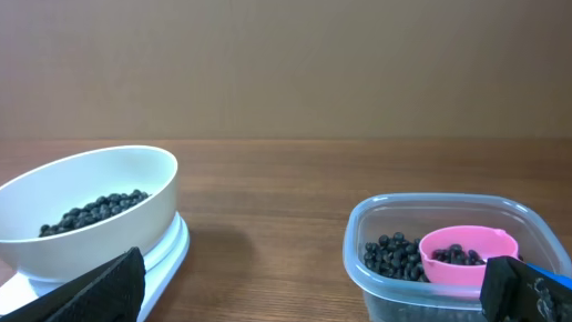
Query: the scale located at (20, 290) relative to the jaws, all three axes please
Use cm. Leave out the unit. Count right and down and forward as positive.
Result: (-27.2, +18.7, +16.4)
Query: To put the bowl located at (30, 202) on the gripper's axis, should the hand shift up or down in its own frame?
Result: down
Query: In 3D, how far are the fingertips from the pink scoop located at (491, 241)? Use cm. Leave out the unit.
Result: 26.4
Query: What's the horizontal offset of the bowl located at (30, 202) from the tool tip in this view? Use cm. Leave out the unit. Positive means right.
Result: -29.1
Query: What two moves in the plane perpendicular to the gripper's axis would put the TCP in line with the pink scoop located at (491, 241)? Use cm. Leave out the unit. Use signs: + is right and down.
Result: (+14.7, +13.5)
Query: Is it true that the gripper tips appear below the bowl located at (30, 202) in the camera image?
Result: yes
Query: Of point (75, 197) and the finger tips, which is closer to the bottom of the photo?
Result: the finger tips
